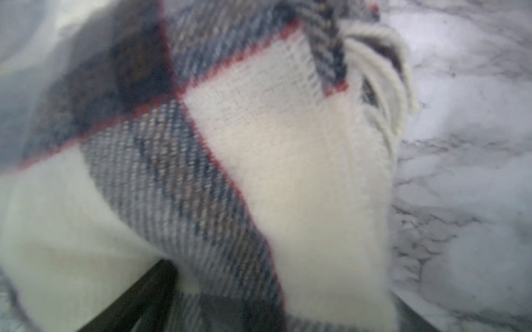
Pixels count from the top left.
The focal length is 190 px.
How far off are the gripper fingertips from the cloth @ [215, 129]? Answer in m.

0.075 meters

